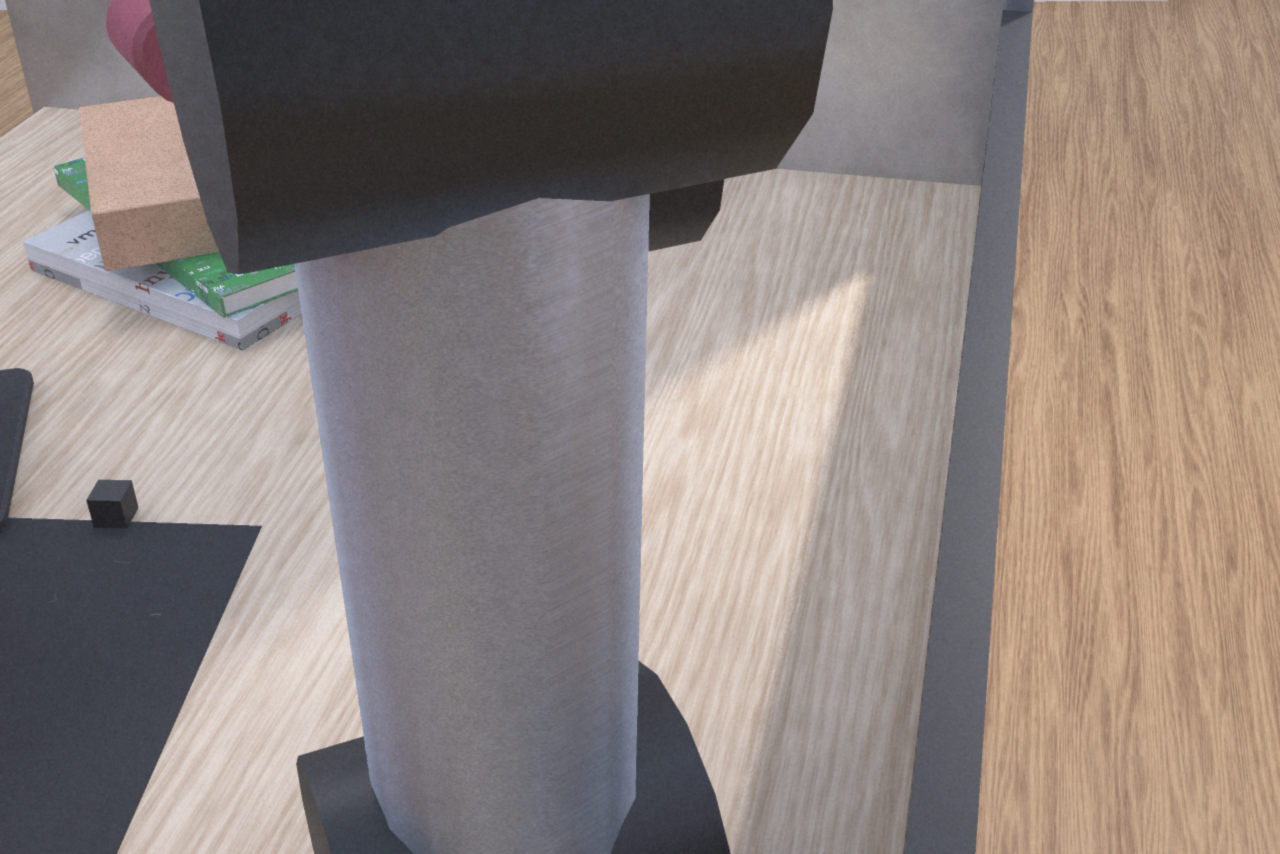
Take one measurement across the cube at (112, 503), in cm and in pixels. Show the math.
Real size ≈ 2.4 cm
Edges: (87, 503), (137, 504)
Size in the image = √((137 - 87)² + (504 - 503)²) = 50 px
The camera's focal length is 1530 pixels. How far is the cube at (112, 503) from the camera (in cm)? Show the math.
Distance = focal length · real size / size in the image = 1530 · 2.4 / 50 = 73.4 cm
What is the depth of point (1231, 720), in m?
1.702
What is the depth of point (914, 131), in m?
1.096
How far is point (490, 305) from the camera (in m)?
0.308
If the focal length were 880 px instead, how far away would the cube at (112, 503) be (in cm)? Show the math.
Distance = focal length · real size / size in the image = 880 · 2.4 / 50 = 42.2 cm
